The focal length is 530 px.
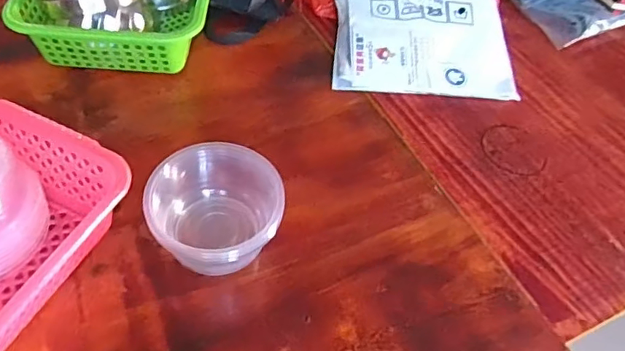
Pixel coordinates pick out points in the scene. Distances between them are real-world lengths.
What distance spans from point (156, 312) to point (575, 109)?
1.764 ft

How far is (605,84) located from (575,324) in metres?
0.38

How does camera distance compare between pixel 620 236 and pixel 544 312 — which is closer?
pixel 544 312

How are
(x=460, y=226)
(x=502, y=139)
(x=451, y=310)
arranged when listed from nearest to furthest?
(x=451, y=310), (x=460, y=226), (x=502, y=139)

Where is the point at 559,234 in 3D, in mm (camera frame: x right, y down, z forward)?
(245, 57, 552)

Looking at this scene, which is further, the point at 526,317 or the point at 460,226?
the point at 460,226

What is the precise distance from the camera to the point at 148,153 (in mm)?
547

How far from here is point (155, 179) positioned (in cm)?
45.0

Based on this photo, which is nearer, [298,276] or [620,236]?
[298,276]

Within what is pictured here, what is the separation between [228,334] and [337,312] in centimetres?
9.4

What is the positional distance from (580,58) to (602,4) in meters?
0.09

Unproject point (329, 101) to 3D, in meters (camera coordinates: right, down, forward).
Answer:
(0.019, -0.088, 0.629)

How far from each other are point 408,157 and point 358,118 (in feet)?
0.25

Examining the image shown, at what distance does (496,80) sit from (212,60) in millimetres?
355

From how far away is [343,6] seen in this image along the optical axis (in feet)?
2.30

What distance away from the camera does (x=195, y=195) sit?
0.49 m

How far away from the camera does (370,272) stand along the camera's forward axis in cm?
49.7

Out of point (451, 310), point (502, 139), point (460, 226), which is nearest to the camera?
point (451, 310)

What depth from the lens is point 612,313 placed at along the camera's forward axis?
50.4 cm

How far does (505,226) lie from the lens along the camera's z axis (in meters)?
0.55

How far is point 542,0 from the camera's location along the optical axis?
0.79 metres

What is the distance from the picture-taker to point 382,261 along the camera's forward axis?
0.50 m

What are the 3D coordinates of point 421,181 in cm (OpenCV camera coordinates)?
(11.3, 0.5, 56.6)
